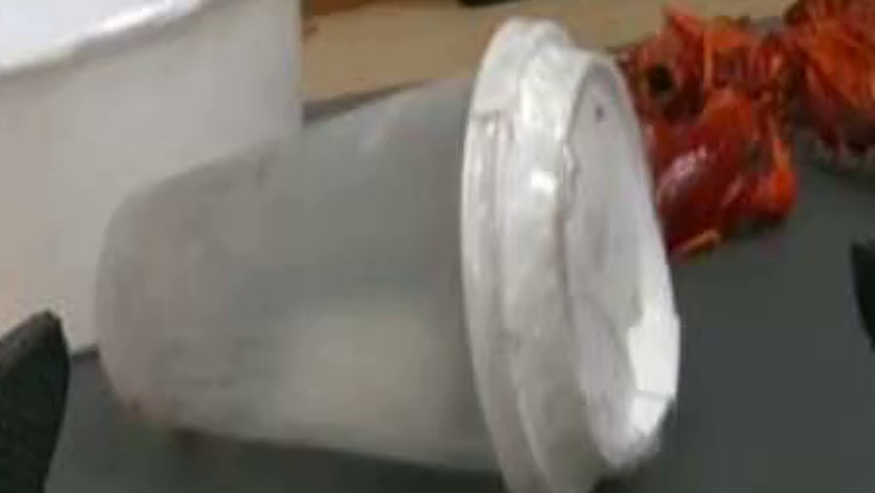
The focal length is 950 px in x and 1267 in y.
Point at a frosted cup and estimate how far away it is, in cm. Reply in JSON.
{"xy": [423, 283], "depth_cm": 20.4}
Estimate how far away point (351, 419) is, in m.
0.235
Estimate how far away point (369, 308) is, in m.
0.215
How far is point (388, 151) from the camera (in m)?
0.222
